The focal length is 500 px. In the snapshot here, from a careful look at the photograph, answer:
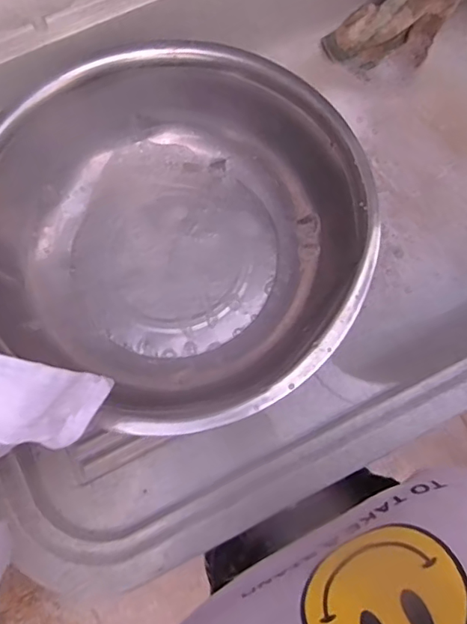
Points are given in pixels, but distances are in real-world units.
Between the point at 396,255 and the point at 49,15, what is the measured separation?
482 millimetres

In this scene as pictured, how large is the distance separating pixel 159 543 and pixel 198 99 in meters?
0.421

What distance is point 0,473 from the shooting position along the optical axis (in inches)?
16.37

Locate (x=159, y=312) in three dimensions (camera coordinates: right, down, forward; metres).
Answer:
(-0.072, -0.001, 0.488)

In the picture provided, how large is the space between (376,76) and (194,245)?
389 millimetres

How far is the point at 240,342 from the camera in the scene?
0.481 metres

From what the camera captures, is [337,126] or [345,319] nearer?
[345,319]

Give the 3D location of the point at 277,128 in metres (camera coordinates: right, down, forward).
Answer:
(0.044, -0.184, 0.490)

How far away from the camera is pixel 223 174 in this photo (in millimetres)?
512

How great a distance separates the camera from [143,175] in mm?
516

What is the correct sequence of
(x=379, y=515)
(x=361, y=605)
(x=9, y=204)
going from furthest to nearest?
(x=9, y=204) → (x=379, y=515) → (x=361, y=605)

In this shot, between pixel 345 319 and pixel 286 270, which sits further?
pixel 286 270

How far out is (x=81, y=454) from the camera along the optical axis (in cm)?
46.4

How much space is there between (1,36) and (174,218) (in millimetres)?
242

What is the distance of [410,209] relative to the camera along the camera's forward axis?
2.151 ft

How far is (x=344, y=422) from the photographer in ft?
1.483

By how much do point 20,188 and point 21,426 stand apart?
11.81 inches

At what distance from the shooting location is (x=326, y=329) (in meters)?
0.388

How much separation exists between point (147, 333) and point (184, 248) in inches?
3.70

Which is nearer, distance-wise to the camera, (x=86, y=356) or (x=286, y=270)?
(x=86, y=356)

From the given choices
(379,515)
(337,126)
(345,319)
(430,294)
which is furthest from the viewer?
(430,294)

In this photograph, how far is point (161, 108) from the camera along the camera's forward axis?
0.517 meters

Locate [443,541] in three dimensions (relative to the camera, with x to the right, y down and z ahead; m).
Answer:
(0.102, 0.111, 0.262)
